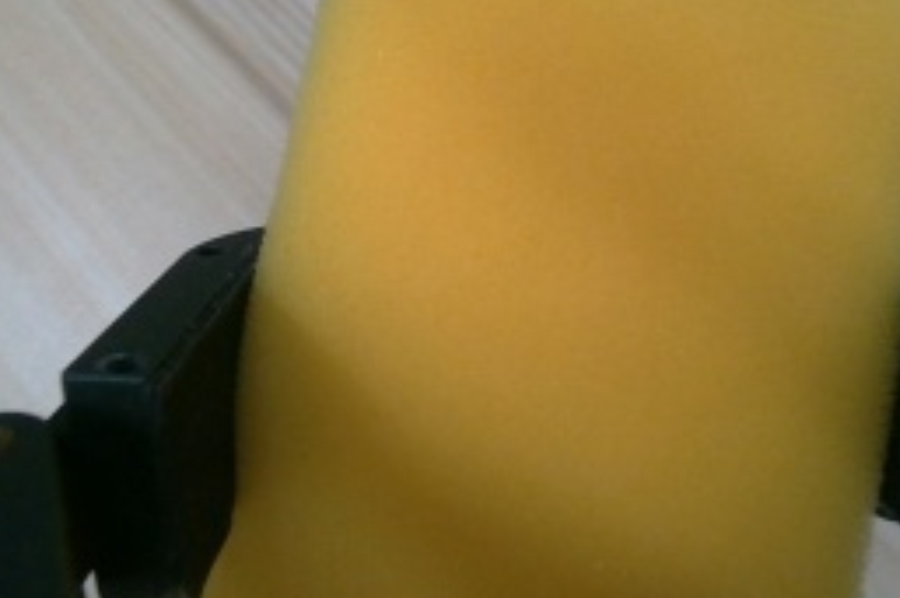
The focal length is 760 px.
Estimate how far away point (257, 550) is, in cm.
8.2
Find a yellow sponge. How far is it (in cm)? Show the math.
Pixel: (579, 295)
Opposite edges: (269, 239), (894, 344)
Apparent size = √((894 − 269)² + (344 − 239)²) = 634 px
Physical size ≈ 6.7 cm
Depth = focal length × physical size ÷ apparent size = 760 × 6.7 ÷ 634 = 8.0 cm
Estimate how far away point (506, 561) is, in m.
0.078
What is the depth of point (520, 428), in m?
0.078
